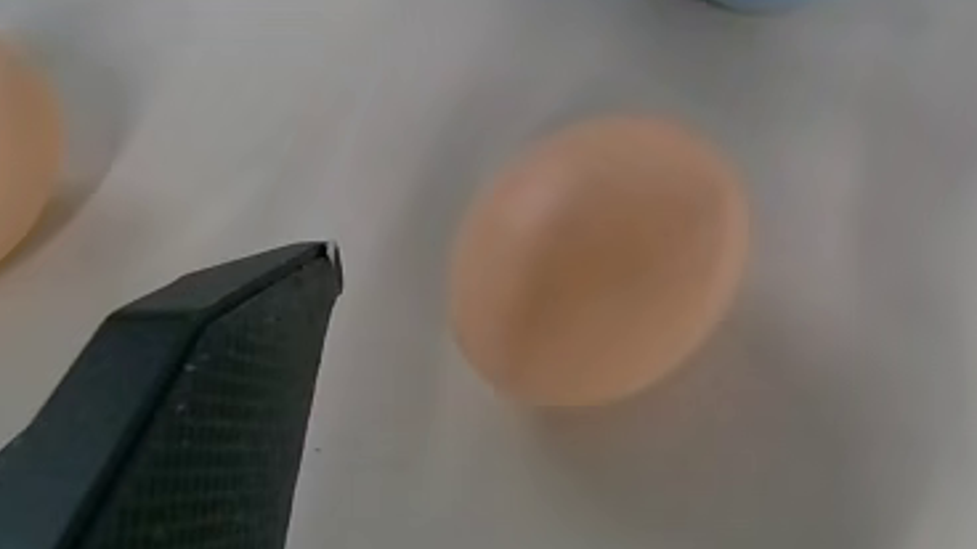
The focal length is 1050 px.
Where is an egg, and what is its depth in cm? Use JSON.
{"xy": [601, 253], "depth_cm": 14.5}
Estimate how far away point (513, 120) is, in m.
0.205
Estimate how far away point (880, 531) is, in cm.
15.5
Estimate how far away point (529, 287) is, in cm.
14.4
